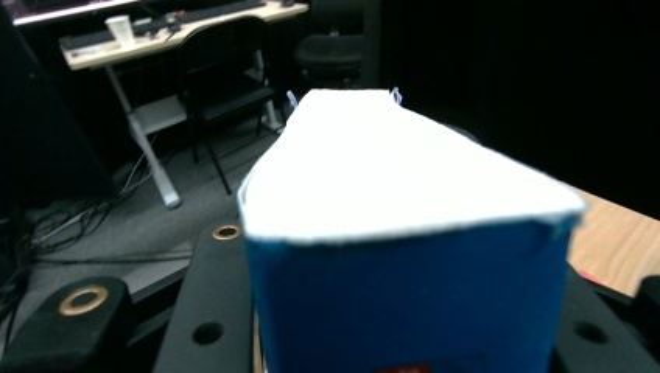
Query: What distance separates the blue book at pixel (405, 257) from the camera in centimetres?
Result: 4.8
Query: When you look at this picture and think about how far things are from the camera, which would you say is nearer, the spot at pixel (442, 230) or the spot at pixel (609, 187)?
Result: spot at pixel (442, 230)
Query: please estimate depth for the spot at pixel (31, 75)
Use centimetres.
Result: 119.1
